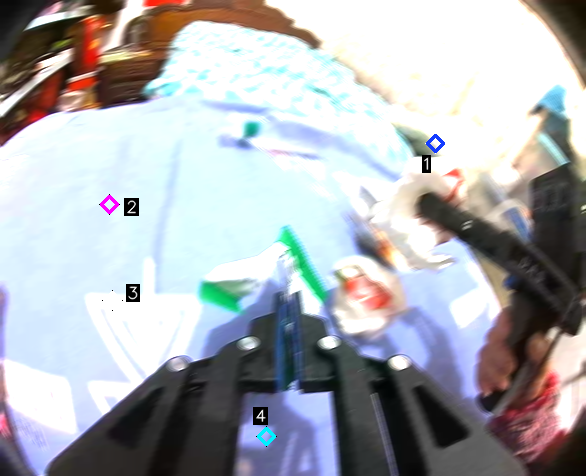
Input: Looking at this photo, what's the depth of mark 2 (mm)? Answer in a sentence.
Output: Mark 2 sits 164 millimetres from the camera.
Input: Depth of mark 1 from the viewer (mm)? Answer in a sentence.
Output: From the lens, mark 1 is about 589 millimetres away.
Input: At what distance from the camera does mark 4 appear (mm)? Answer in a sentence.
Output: The distance between the lens and mark 4 is 109 millimetres.
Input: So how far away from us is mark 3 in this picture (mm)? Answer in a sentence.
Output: The estimated depth of mark 3 from the camera is 122 millimetres.
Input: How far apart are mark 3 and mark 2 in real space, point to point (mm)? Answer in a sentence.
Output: The straight-line distance between mark 3 and mark 2 is 101 millimetres.
